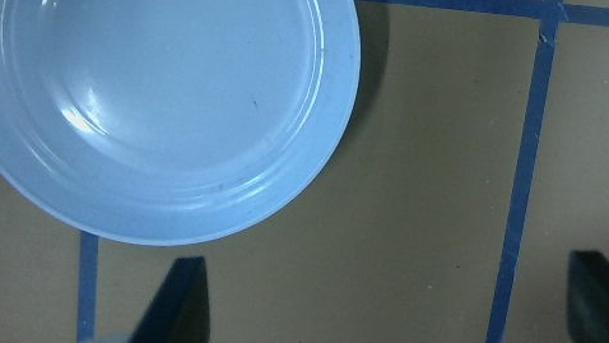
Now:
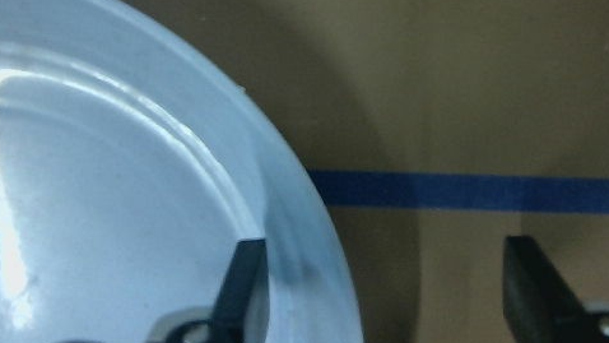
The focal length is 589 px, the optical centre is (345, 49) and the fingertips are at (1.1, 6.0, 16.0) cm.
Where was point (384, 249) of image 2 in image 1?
[371, 22]
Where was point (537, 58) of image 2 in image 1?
out of view
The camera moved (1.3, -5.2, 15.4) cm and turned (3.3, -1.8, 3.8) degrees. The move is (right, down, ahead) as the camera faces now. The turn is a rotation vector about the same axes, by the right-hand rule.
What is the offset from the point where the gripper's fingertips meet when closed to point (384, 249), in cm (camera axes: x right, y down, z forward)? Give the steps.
Match in image 1: (371, 22)
Lens distortion: small
Without the rotation = (371, 22) rotated by (-3.3, 1.8, -3.8) degrees = (389, 54)
Disparity in y = 54 − 249 = -195 px
Pixels from centre = 54 − 49 = 5 px
Depth = (focal length × move down − pixels from centre × move ahead) / disparity = (589 × (-5.2) − 5 × 15.4) / (-195) = (-3062.8 − 77) / (-195) = -3139.8 / (-195) = 16.1 cm
Right of the camera = (x − centre x) × depth / focal length = (384 − 345) × 16.1 / 589 = 1.1 cm
Down from the camera = (y − centre y) × depth / focal length = (249 − 49) × 16.1 / 589 = 5.5 cm
Offset = (right, down, depth) − fingertips = (1.1, 5.5, 16.1) − (1.1, 6.0, 16.0) = (0.0, -0.5, 0.1) cm
Between the fingers? yes
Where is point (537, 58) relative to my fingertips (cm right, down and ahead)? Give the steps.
Match in image 1: out of view, so can't triangulate
Depth by eye ≈ 15.5 cm
Right of the camera = (x − centre x) × depth / focal length = (537 − 345) × 15.5 / 589 = 5.1 cm
Down from the camera = (y − centre y) × depth / focal length = (58 − 49) × 15.5 / 589 = 0.2 cm
Offset = (right, down, depth) − fingertips = (5.1, 0.2, 15.5) − (1.1, 6.0, 16.0) = (4.0, -5.8, -0.5) cm
Between the fingers? no
